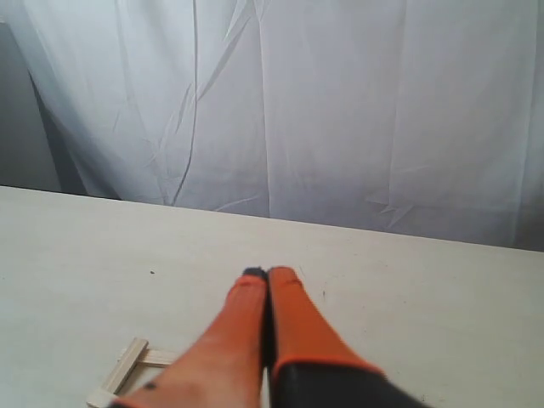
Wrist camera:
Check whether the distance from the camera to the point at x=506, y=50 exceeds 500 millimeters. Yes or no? Yes.
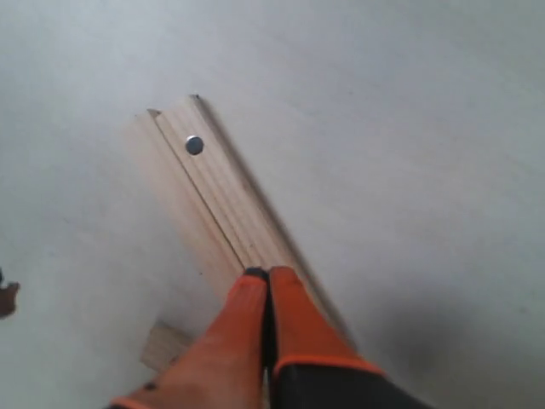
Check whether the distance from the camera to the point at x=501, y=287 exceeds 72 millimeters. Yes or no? Yes.
